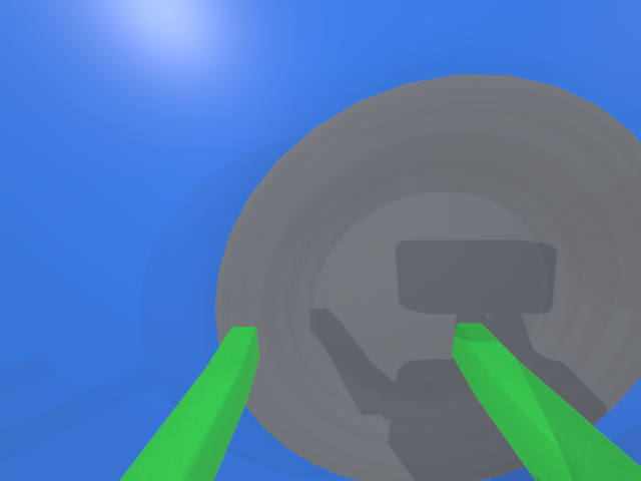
> Approach-axis distance from fingertips to the plate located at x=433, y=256, please. Give it in centimeters. Tell me briefly.
Looks like 5.8 cm.
> How much distance separates the camera from point x=165, y=313 in centimeters? Tell me briefly.
Depth: 16.9 cm.
> What vertical offset, in the gripper frame, lies between the plate and the gripper's approach axis in centimeters? Answer in a sentence.
Moving 0.8 cm up aligns it.
> In the left-right direction, how far is the plate from the fingers in centimeters? Tell me briefly.
From here, 4.6 cm right.
> What's the distance from the claw tips to point x=53, y=100 in centimeters? Tell me briefly.
Roughly 16.9 cm.
> distance from camera to point x=12, y=133 in centimeters? Tell me briefly.
Approximately 14.0 cm.
> Does point x=12, y=133 lie left or right of the jaws? Answer in a sentence.
It's left for point x=12, y=133.
